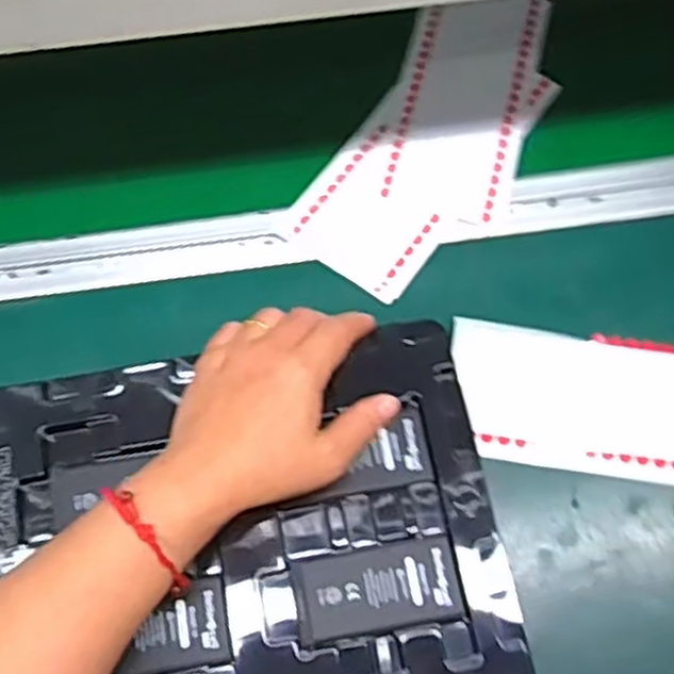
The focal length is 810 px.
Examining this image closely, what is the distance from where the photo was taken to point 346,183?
1.867 feet

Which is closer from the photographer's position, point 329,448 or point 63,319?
point 329,448

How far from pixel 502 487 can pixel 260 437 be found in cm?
16.8

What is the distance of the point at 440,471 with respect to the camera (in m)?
0.446

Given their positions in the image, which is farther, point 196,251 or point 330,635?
point 196,251

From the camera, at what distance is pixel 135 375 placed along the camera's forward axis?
0.461 metres

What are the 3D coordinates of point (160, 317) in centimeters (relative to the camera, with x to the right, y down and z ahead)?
(-11.8, -1.3, 54.0)

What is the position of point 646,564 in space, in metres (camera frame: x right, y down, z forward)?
(0.183, 0.135, 0.481)

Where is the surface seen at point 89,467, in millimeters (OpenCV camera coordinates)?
(-138, 73, 446)

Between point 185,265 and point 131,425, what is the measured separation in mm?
138

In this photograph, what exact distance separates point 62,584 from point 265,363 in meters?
0.145

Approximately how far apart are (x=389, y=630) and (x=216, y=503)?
113mm

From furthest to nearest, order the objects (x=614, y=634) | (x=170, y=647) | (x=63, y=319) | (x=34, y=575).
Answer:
(x=63, y=319) → (x=614, y=634) → (x=170, y=647) → (x=34, y=575)

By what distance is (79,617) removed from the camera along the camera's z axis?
366 millimetres

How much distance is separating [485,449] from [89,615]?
252mm

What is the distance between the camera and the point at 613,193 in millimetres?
579

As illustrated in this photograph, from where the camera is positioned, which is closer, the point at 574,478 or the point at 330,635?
the point at 330,635

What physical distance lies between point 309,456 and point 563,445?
17.7 cm

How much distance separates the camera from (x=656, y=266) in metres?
0.555

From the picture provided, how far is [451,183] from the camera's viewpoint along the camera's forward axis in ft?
1.873

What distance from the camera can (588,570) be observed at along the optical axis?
0.479m

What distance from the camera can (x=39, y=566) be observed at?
37.8cm

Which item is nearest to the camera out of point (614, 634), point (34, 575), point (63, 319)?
point (34, 575)
